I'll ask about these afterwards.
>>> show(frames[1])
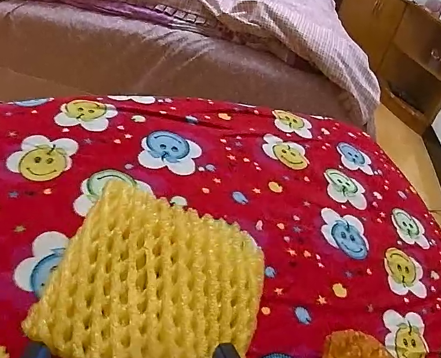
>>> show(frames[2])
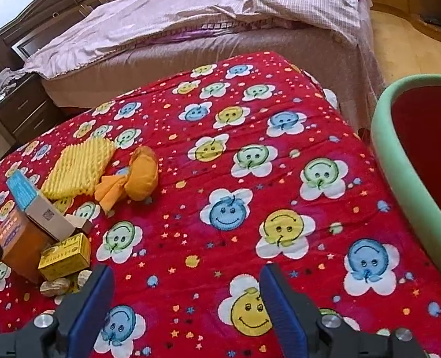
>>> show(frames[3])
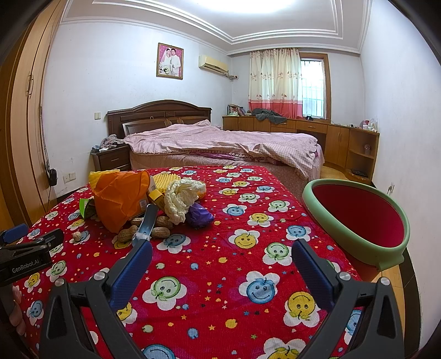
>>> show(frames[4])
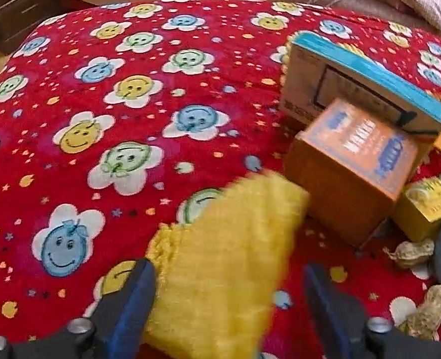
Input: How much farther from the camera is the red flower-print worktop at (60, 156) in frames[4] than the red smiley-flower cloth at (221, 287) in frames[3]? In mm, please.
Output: 30
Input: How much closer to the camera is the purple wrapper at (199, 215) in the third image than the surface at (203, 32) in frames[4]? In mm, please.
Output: 47
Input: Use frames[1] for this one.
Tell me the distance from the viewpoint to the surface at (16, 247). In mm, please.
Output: 132
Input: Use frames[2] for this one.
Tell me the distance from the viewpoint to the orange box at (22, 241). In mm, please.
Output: 168
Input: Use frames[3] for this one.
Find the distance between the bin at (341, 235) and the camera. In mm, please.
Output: 173
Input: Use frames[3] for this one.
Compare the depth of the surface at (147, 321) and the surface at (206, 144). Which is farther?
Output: surface at (206, 144)
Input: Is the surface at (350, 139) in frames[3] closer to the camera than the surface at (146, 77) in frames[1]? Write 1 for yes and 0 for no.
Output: 0
